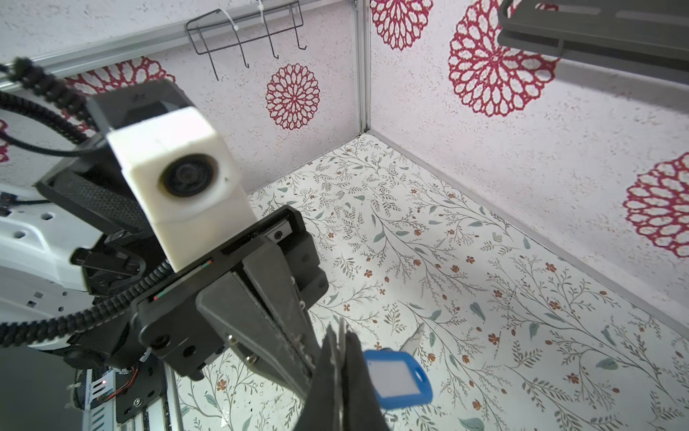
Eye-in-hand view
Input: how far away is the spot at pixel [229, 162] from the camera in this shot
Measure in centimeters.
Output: 9.6 cm
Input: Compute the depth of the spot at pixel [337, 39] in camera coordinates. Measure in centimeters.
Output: 67.7 cm
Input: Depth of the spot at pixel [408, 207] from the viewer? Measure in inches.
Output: 23.8 in
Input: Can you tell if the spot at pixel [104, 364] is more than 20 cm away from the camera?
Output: yes
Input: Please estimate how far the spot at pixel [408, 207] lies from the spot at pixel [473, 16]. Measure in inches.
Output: 15.0 in
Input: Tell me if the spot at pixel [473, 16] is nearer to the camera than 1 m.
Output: yes
